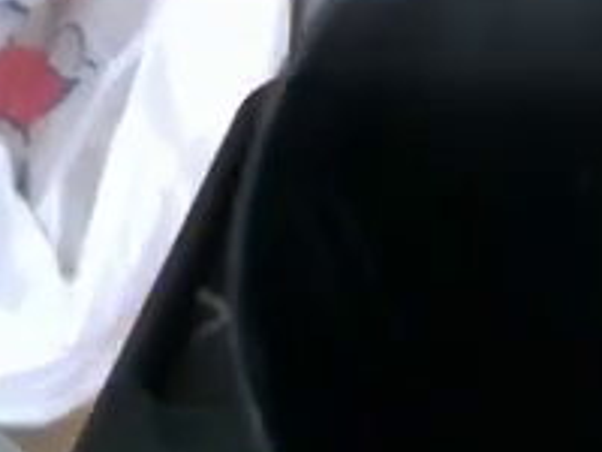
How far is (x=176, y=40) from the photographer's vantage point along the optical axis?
28.7 centimetres

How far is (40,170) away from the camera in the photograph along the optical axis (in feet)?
1.255

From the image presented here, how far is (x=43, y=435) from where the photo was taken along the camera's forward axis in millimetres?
360

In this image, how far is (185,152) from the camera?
0.276 metres

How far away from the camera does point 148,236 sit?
27.2cm

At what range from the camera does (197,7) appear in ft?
0.940
